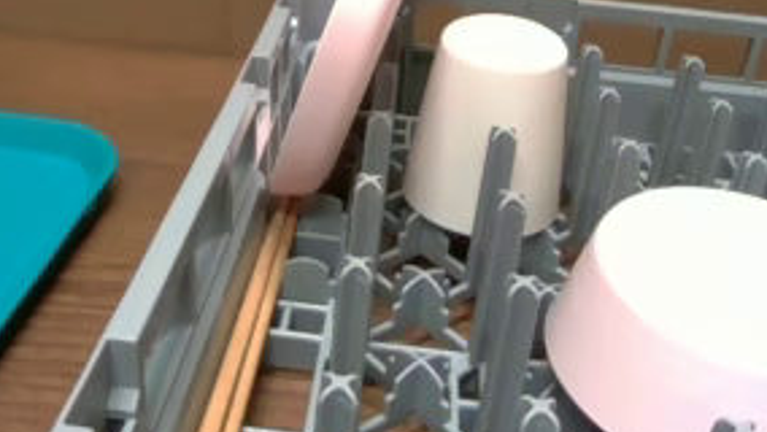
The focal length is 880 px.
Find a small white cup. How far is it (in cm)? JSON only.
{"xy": [500, 68], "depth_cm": 37.0}
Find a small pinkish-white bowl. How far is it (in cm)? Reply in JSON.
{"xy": [722, 311], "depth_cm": 26.5}
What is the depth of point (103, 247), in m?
0.424
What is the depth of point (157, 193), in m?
0.471
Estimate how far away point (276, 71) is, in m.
0.404
